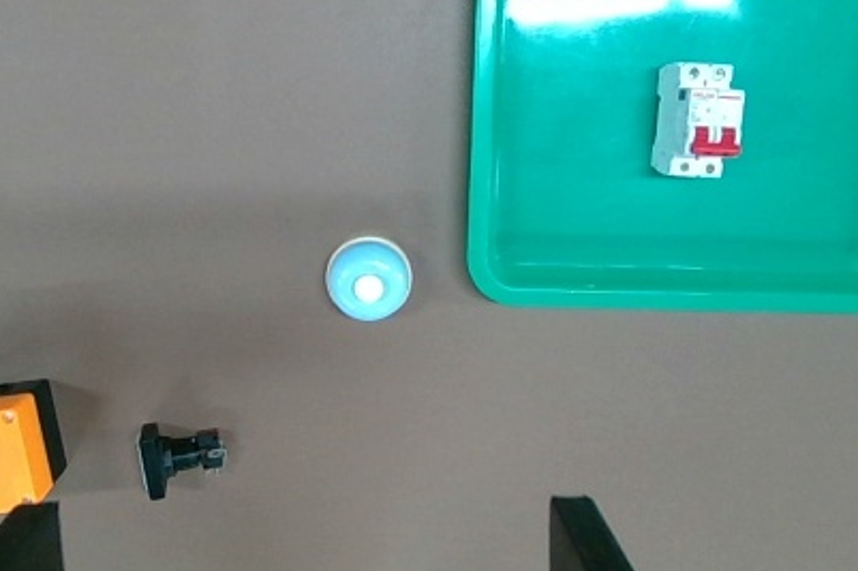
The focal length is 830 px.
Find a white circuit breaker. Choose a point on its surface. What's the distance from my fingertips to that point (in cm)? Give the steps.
Where the fingertips would meet: pixel (305, 514), depth: about 16.4 cm
White circuit breaker: pixel (700, 133), depth: about 53.8 cm
Forward = object depth - fingertip depth = 53.8 - 16.4 = 37.4 cm
Right of the fingertips: about 23.3 cm
Down from the fingertips: about -11.1 cm
Total distance = sqrt(forward^2 + right^2 + down^2) = sqrt(37.4^2 + 23.3^2 + (-11.1)^2) = 45.4 cm
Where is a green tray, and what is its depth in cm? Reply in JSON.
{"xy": [837, 26], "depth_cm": 59.1}
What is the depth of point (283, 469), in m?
0.66
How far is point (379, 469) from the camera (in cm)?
65.4
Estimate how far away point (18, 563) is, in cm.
13.0
